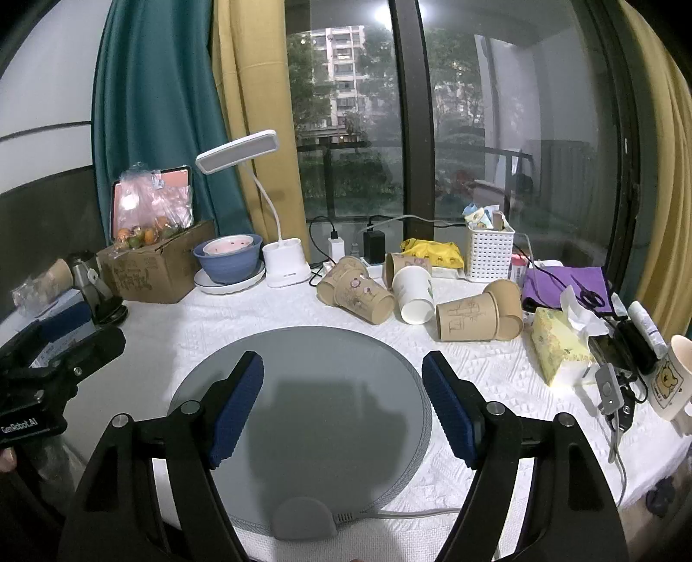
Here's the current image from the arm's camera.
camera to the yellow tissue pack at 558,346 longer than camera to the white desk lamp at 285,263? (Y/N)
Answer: N
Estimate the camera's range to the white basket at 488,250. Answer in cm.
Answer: It's 48.8 cm away.
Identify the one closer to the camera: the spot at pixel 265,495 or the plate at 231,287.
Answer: Should be the spot at pixel 265,495.
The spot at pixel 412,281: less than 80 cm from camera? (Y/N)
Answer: Y
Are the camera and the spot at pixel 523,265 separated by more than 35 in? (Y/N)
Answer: N
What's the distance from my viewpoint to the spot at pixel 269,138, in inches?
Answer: It's roughly 15.2 in from the lens.
